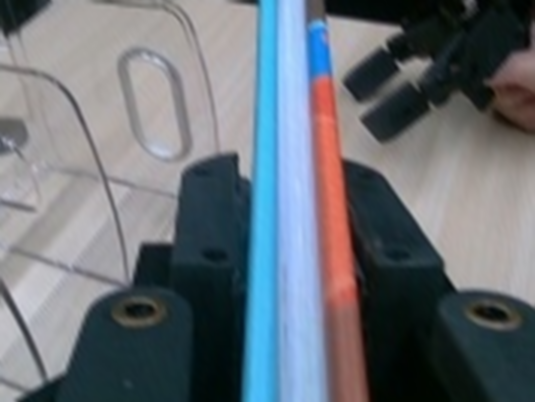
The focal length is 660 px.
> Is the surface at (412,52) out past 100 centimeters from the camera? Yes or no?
No.
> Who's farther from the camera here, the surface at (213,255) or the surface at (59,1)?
surface at (59,1)
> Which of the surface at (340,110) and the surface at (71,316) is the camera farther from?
surface at (340,110)
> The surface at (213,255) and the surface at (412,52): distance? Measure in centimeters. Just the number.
42.5
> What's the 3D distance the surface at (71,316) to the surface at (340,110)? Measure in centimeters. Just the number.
25.4
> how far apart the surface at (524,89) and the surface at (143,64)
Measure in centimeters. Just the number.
25.4
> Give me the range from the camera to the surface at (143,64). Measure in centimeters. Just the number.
40.8
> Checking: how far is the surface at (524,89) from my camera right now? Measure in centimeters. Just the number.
45.0
